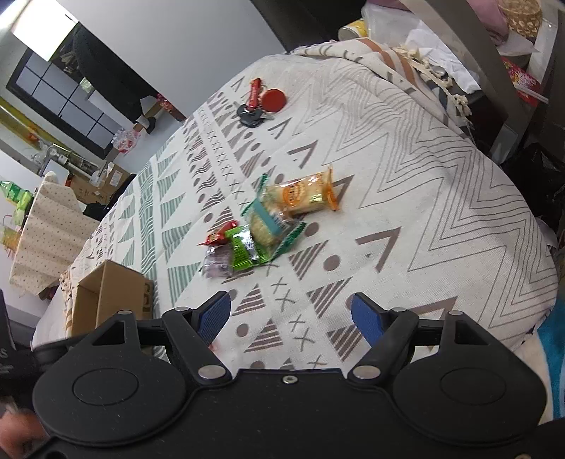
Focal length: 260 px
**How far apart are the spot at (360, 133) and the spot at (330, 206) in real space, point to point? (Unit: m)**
0.104

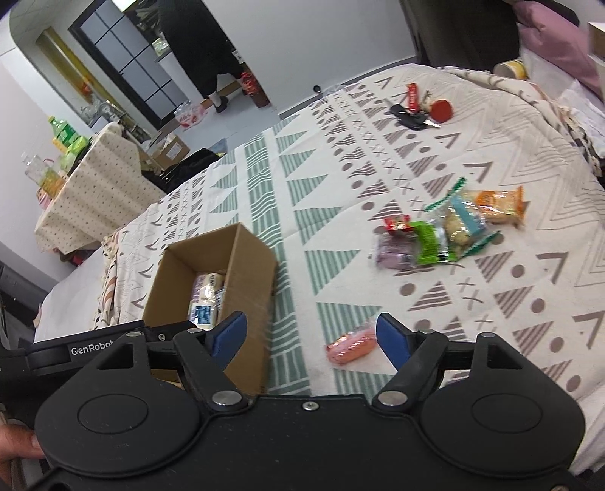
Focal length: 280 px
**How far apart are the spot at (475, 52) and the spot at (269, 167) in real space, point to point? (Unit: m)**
0.534

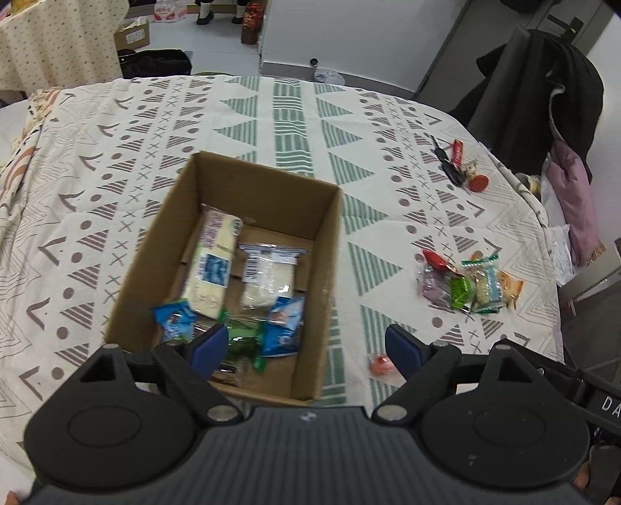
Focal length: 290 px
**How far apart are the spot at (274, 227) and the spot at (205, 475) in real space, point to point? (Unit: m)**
0.306

